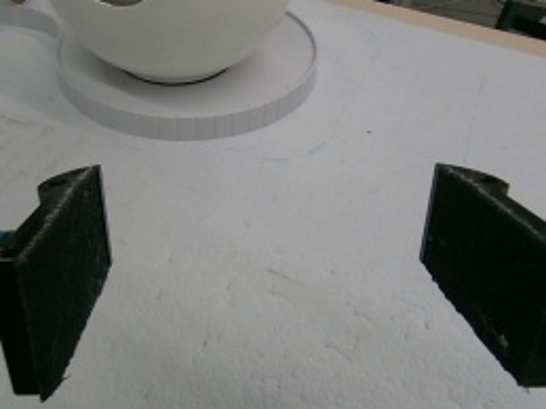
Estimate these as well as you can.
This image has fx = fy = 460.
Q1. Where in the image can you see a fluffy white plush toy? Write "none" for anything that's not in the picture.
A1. none

